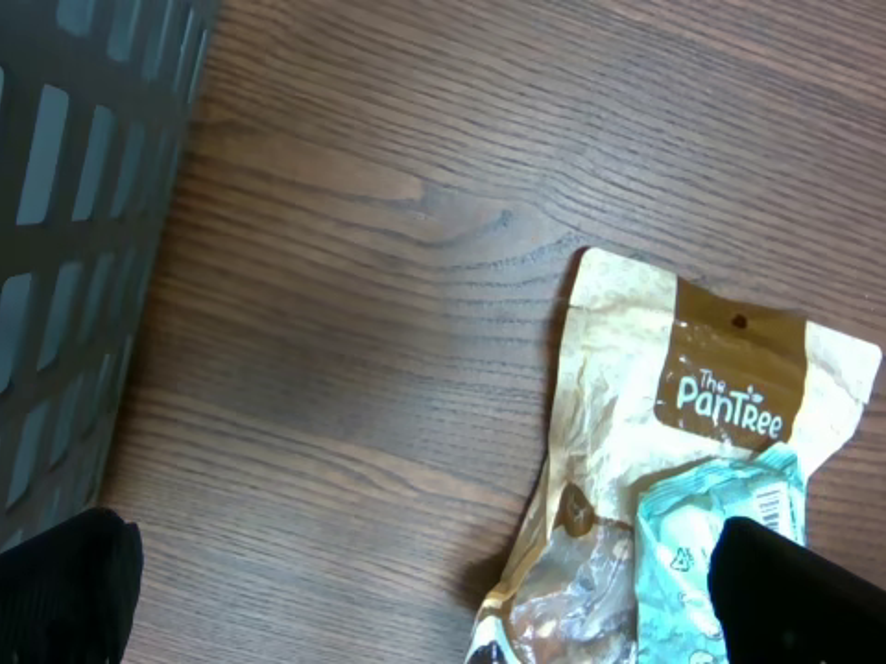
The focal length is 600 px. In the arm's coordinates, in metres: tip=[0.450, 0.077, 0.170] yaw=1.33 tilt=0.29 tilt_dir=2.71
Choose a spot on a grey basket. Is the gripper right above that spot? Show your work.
Grey basket: at (10, 102)
Where the gripper would land: (392, 343)
Gap right in the image ≈ -0.073 m
Gap up in the image ≈ 0.073 m
Image right, in the arm's axes = (cos(yaw), sin(yaw)) = (cos(1.33), sin(1.33)) = (0.238, 0.971)
Image up, in the arm's axes = (-sin(yaw), cos(yaw)) = (-0.971, 0.238)
Move = gap right * image right + gap up * image up = -0.073 * (0.238, 0.971) + 0.073 * (-0.971, 0.238) = (-0.088, -0.054) m
Goal = tip + move = (0.450, 0.077) + (-0.088, -0.054) = (0.362, 0.023) m
Distance to move = sqrt((-0.088)^2 + (-0.054)^2) = 0.103 m
Lined up (within 0.02 m)? 0.103 >= 0.02, so no
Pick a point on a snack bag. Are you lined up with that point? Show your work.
Snack bag: at (702, 377)
Where the gripper would land: (392, 343)
Gap right in the image ≈ 0.129 m
Gap up in the image ≈ -0.010 m
Image right, in the arm's axes = (cos(yaw), sin(yaw)) = (cos(1.33), sin(1.33)) = (0.238, 0.971)
Image up, in the arm's axes = (-sin(yaw), cos(yaw)) = (-0.971, 0.238)
Move = gap right * image right + gap up * image up = 0.129 * (0.238, 0.971) + (-0.010) * (-0.971, 0.238) = (0.040, 0.123) m
Goal = tip + move = (0.450, 0.077) + (0.040, 0.123) = (0.490, 0.200) m
Distance to move = sqrt(0.040^2 + 0.123^2) = 0.129 m
Lined up (within 0.02 m)? 0.129 >= 0.02, so no
